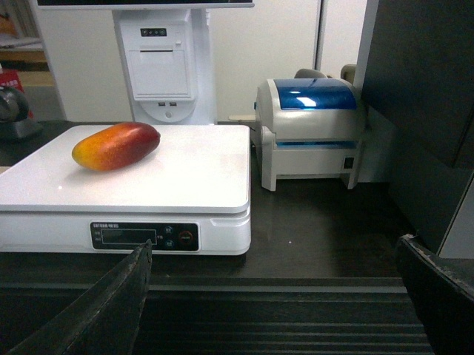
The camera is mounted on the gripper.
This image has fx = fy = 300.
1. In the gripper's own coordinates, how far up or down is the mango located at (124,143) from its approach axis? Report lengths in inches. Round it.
down: 3
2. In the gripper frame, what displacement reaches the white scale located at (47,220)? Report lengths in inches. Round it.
left: 10, down: 6, forward: 8
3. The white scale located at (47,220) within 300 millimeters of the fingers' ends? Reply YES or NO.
NO
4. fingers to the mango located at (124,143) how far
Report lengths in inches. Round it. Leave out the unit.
14
